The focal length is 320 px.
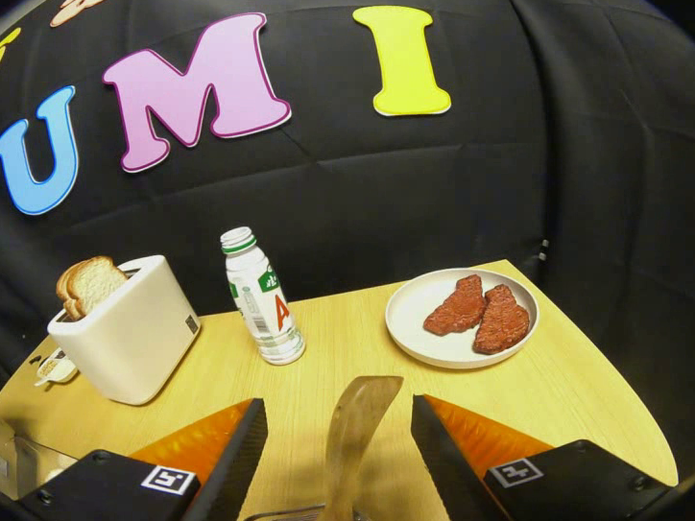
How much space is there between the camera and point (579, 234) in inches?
23.23

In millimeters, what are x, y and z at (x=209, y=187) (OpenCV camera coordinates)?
(-263, -160, 541)

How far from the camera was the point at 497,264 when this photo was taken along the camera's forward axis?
20.38 inches

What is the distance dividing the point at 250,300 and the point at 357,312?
187 mm

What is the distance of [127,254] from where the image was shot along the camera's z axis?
56.1cm

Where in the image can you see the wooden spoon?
(354, 436)

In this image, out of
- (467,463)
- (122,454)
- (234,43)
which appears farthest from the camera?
(234,43)

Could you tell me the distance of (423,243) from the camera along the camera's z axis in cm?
65.1

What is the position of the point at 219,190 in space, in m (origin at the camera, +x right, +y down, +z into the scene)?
(-0.244, -0.153, 0.546)

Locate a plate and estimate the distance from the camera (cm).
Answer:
[411, 334], 37.6 cm

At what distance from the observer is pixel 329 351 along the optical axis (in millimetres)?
395

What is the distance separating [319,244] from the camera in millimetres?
620

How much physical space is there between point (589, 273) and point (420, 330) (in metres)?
0.546

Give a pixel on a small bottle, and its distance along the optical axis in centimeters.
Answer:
[261, 302], 34.2 centimeters

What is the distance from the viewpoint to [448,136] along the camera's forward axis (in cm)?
56.1

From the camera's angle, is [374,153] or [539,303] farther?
[374,153]

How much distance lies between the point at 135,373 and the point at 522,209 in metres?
0.835

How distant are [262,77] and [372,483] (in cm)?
68.4

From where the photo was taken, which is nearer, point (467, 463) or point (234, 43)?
point (467, 463)

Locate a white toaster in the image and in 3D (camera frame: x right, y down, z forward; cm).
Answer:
[131, 334], at (-28.5, 11.0, 32.7)

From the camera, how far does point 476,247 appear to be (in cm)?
67.3
